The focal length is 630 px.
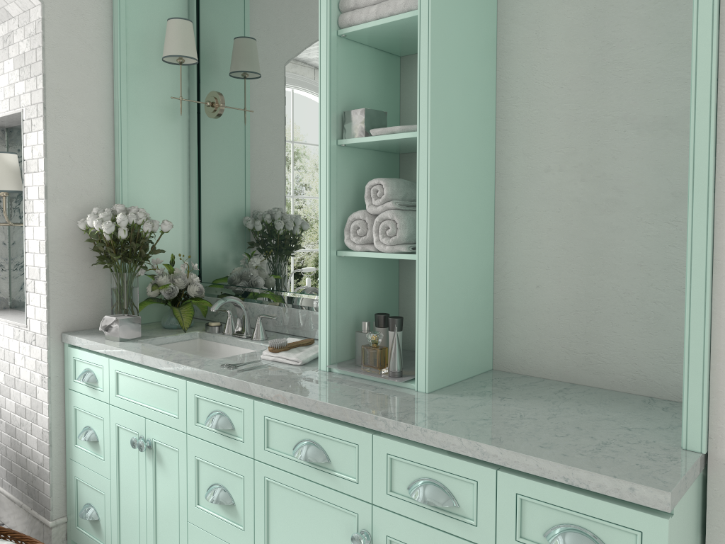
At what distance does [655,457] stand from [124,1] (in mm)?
3167

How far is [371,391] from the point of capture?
6.85ft

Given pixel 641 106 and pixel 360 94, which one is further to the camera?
pixel 360 94

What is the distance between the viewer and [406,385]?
2131 millimetres

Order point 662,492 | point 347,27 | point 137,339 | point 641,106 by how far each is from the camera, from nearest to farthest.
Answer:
point 662,492
point 641,106
point 347,27
point 137,339

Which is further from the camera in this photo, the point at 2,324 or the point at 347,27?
the point at 2,324

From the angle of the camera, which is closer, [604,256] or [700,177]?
[700,177]

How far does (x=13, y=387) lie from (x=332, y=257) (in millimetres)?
2149

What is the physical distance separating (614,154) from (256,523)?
5.79 feet

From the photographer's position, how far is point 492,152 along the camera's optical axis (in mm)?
2345

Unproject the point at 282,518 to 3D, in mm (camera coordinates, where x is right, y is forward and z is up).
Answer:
(-270, 2124, -925)

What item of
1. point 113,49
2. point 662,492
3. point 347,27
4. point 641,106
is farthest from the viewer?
point 113,49

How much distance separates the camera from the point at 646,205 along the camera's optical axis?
2.02 m

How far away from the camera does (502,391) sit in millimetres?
2093

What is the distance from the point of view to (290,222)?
3.09 meters

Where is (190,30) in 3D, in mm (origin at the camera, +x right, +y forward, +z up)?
(-890, 3237, 1108)

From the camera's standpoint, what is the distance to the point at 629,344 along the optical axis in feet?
6.78

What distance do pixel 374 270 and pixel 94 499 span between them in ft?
5.82

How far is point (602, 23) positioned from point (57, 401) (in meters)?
2.95

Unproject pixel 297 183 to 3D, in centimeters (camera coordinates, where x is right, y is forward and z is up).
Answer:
(-31, 305, 30)

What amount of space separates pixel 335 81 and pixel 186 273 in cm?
175

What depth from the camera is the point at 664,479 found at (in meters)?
1.39

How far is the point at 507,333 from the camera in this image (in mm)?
2354
